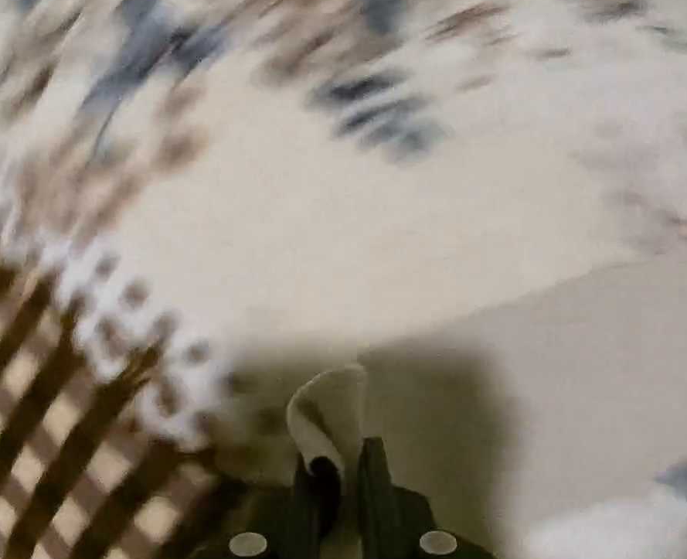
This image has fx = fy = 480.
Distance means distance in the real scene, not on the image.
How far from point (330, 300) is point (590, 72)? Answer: 0.253 m
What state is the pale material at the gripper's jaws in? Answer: It is bent over into a curled fold.
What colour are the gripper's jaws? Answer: Black or very dark
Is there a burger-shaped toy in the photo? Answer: No, there isn't.
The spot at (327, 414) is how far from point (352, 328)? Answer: 0.058 m
